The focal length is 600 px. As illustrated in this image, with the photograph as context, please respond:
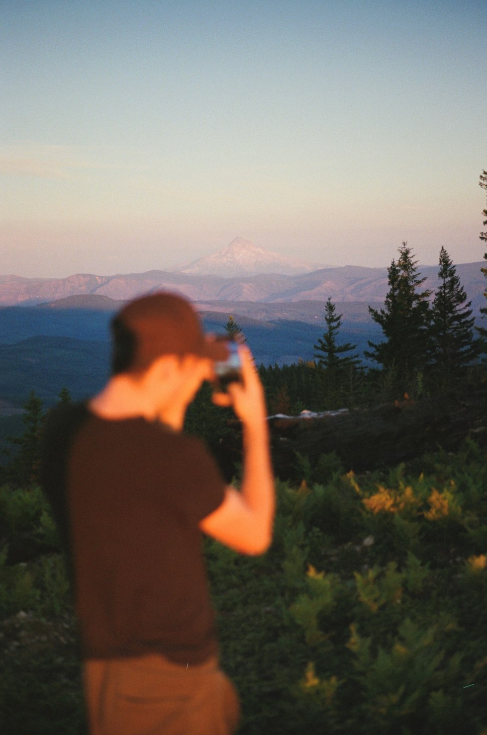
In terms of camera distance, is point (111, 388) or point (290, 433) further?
point (290, 433)

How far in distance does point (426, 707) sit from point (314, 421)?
5367 mm

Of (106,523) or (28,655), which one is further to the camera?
(28,655)

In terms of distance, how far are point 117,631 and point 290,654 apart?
125 inches

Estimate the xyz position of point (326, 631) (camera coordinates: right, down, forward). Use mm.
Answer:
(667, 2106, 4844)

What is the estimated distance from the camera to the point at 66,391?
1384 inches

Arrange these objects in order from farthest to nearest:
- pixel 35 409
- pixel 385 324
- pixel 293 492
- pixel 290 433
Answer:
pixel 385 324 > pixel 35 409 > pixel 290 433 > pixel 293 492

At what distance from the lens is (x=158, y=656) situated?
6.10ft

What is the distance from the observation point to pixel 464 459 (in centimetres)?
856

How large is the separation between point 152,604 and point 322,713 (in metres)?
2.58

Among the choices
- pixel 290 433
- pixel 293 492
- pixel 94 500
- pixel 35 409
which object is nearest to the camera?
pixel 94 500

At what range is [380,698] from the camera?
3678 millimetres

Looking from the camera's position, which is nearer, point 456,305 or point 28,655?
point 28,655

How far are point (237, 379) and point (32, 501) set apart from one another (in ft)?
19.7

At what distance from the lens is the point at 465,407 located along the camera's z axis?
9445 mm

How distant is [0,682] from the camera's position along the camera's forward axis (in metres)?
4.39

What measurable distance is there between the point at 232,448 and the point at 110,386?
22.7ft

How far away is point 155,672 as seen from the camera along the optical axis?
6.12 feet

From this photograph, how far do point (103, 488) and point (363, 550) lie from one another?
4.97 metres

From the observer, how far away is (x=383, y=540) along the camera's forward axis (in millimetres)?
6339

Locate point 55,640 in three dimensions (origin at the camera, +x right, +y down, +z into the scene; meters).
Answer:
(-1.58, 2.28, 5.07)

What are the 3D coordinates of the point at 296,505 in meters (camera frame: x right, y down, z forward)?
(0.59, 1.53, 6.72)

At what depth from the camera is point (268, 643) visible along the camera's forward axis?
479cm
